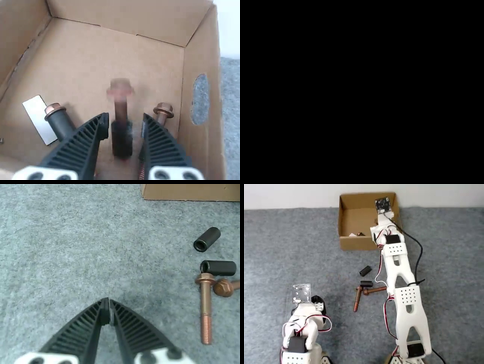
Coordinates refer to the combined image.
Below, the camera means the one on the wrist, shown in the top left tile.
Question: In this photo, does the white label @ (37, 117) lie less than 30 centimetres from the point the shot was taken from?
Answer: Yes

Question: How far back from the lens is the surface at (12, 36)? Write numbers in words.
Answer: Seventeen centimetres

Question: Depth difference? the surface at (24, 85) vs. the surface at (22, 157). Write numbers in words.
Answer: Three centimetres

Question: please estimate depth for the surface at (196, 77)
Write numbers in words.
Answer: Seventeen centimetres

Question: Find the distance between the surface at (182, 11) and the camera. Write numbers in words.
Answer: Nineteen centimetres

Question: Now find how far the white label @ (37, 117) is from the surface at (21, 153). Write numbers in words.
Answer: Three centimetres

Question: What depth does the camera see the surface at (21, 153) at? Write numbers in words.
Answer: Fifteen centimetres

